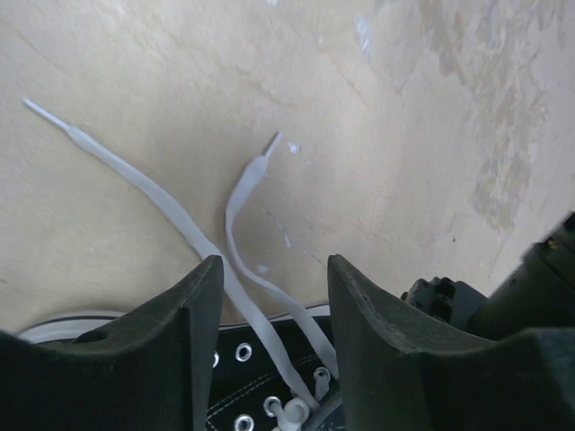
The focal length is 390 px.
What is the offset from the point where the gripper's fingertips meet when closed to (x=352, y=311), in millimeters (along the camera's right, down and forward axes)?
(21, 6, -54)

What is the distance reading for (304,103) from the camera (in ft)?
0.738

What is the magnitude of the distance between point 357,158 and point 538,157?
23.3 centimetres

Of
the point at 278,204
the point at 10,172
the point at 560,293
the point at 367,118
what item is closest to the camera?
the point at 560,293

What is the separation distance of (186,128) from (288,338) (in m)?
0.117

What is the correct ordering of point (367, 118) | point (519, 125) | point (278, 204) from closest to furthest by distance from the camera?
point (278, 204) < point (367, 118) < point (519, 125)

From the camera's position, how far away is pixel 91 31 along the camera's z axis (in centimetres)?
16.3

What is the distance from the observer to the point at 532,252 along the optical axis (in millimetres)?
136

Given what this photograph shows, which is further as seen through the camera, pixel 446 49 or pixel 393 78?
pixel 446 49

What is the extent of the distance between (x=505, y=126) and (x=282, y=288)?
0.819 feet

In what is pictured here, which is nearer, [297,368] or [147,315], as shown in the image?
[147,315]

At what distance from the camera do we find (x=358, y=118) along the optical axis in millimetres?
248

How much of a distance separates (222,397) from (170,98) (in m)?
0.141

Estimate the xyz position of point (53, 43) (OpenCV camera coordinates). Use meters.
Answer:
(-0.095, -0.070, 0.156)

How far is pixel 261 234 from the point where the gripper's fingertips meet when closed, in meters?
0.071

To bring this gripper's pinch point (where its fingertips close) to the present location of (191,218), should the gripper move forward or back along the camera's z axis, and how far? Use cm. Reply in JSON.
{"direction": "forward", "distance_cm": 4.7}

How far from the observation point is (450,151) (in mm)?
302

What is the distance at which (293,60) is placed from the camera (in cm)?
21.8

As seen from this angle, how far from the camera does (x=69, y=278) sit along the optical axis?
16.9 centimetres

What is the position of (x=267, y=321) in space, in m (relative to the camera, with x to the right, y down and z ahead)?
(-0.010, 0.054, 0.198)

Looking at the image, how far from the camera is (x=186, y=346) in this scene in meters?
0.085

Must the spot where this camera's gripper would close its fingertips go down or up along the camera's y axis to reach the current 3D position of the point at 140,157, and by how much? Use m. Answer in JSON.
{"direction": "up", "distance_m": 0.045}

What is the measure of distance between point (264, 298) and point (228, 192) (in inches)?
2.58

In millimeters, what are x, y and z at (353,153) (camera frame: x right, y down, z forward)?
(42, -39, 249)

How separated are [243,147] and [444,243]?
0.189 metres

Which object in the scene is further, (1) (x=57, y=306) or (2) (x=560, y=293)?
(1) (x=57, y=306)

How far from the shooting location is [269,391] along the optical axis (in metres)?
0.187
